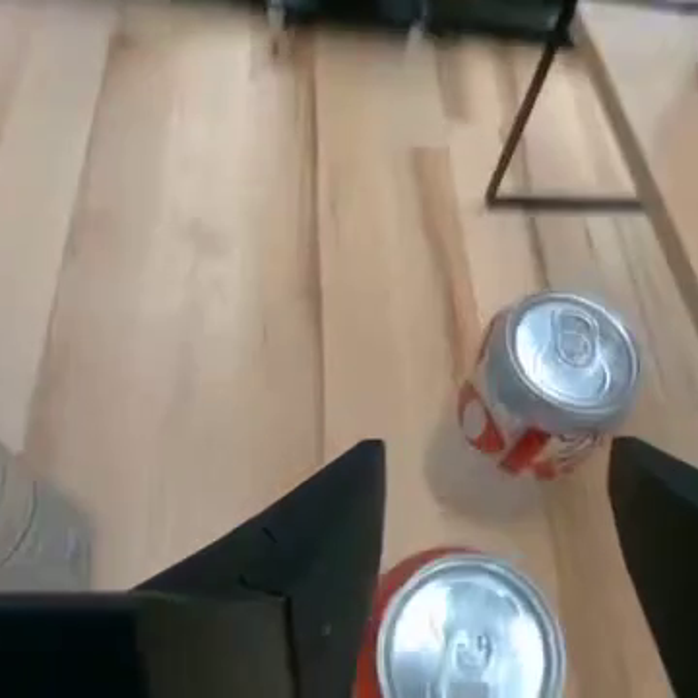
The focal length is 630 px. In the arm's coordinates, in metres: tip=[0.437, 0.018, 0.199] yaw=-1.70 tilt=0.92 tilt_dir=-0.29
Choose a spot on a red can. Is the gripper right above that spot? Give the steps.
Red can: pixel (466, 625)
Going straight down, the gripper lands at: (417, 568)
Gap right in the image ≈ 0.014 m
Gap up in the image ≈ -0.015 m
Image right, in the arm's axes = (cos(yaw), sin(yaw)) = (cos(-1.70), sin(-1.70)) = (-0.129, -0.992)
Image up, in the arm's axes = (-sin(yaw), cos(yaw)) = (0.992, -0.129)
Move = gap right × image right + gap up × image up = 0.014 × (-0.129, -0.992) + (-0.015) × (0.992, -0.129) = (-0.017, -0.012) m
Target = tip + move = (0.437, 0.018) + (-0.017, -0.012) = (0.420, 0.006) m
Length of the move = √((-0.017)² + (-0.012)²) = 0.021 m
Lined up (within 0.02 m)? 0.021 ≥ 0.02, so no
